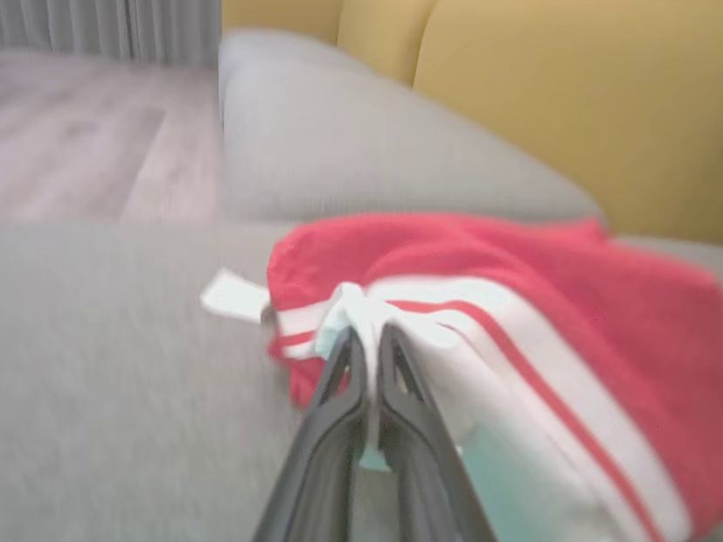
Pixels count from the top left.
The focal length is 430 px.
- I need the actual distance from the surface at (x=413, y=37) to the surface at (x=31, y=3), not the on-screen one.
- 2656 millimetres.
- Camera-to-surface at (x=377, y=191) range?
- 538 millimetres.
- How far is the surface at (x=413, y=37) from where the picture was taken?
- 1523 millimetres.
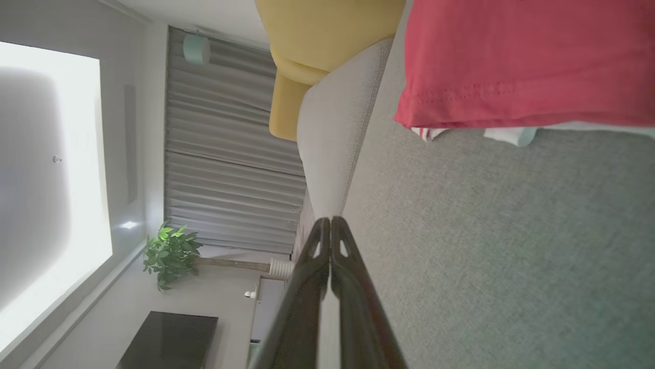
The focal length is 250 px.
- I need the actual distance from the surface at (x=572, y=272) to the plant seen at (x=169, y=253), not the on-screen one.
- 3583 millimetres.
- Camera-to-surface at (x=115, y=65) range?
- 2533 millimetres.
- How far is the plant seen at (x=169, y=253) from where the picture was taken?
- 3010 millimetres.
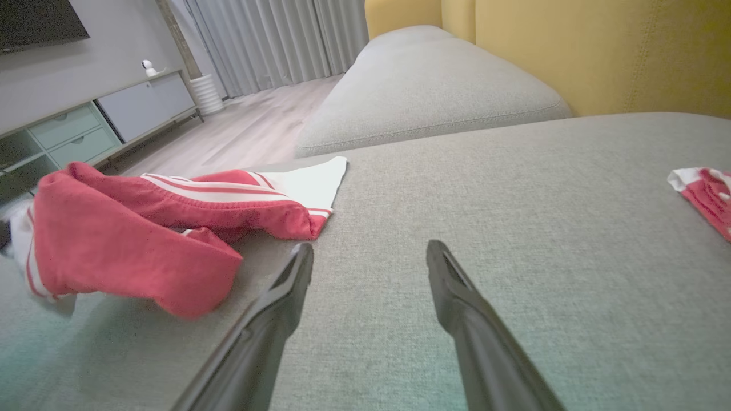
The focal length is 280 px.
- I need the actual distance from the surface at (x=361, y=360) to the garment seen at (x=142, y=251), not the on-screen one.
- 132 millimetres.
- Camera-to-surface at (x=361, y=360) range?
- 141 millimetres.
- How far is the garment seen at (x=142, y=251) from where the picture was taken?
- 152 millimetres.
